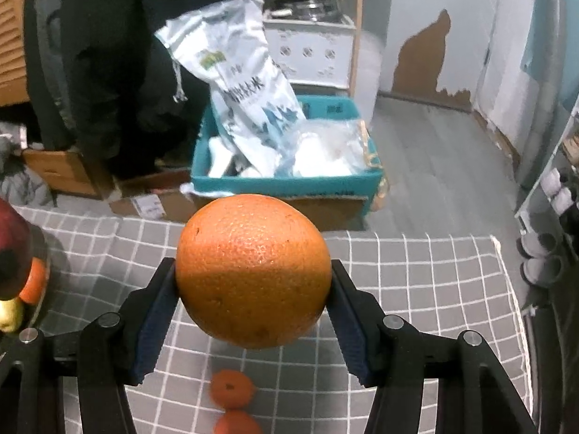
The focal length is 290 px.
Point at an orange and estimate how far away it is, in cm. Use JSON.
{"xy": [253, 262], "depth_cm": 8.9}
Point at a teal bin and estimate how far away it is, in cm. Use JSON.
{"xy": [315, 106], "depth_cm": 66.6}
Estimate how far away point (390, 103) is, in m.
1.418
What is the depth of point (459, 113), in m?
1.374
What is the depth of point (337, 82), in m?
0.667
